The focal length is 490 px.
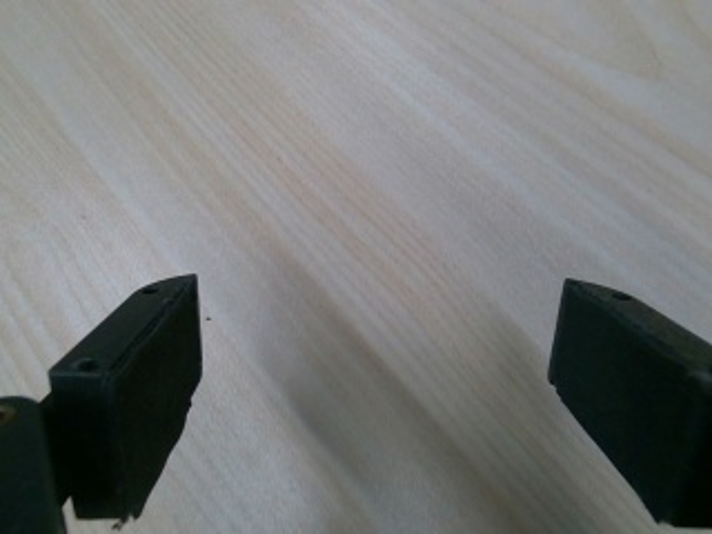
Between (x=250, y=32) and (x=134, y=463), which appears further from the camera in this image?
(x=250, y=32)

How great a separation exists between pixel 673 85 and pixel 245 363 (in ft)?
0.432

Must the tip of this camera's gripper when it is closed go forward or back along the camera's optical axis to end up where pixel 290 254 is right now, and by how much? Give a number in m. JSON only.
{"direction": "forward", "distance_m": 0.019}

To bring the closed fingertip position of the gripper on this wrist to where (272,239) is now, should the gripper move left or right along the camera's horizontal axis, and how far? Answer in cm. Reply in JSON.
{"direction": "left", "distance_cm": 2.5}

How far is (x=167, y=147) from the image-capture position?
5.59 inches

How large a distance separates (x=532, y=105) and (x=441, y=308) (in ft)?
0.195

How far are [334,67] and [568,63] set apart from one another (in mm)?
64

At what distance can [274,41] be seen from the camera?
0.475ft

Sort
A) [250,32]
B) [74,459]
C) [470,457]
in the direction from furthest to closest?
[250,32] → [470,457] → [74,459]

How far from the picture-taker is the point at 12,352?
0.442 feet

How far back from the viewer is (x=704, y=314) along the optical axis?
11.7cm

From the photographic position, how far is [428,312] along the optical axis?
4.90 inches

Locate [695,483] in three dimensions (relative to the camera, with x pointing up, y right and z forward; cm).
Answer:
(-2.9, 4.5, 6.7)

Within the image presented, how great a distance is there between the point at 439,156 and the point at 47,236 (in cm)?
11.8

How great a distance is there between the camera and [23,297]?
0.138 metres

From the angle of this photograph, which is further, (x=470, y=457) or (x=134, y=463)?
(x=470, y=457)

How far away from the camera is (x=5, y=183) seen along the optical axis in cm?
14.6

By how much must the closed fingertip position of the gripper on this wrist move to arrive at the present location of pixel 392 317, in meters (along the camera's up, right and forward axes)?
(-0.006, 0.007, 0.013)

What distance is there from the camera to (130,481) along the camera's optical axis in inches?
2.59

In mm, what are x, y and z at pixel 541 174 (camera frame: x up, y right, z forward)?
(24, 48, 127)

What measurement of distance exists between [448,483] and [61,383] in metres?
0.090

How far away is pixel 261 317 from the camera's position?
0.129 m

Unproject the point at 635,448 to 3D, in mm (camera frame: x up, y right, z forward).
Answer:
(-27, 42, 75)

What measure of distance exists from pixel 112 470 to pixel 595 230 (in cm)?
11.6

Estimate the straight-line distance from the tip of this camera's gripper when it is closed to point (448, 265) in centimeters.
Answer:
2.6

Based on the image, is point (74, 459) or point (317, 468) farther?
point (317, 468)

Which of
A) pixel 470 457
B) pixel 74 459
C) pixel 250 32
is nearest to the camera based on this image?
pixel 74 459
